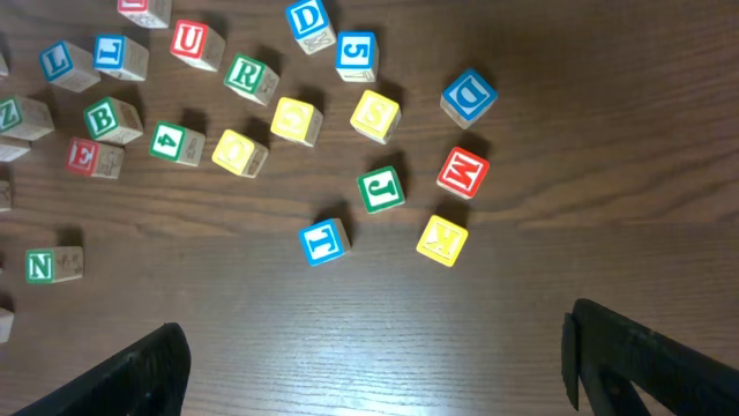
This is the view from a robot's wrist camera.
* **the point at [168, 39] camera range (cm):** 35.4
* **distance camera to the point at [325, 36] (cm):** 31.1
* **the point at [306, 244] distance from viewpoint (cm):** 29.8
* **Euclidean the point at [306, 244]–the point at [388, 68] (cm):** 16.4
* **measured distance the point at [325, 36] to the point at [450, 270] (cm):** 22.1
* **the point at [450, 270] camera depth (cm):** 31.0
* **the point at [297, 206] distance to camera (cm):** 33.1
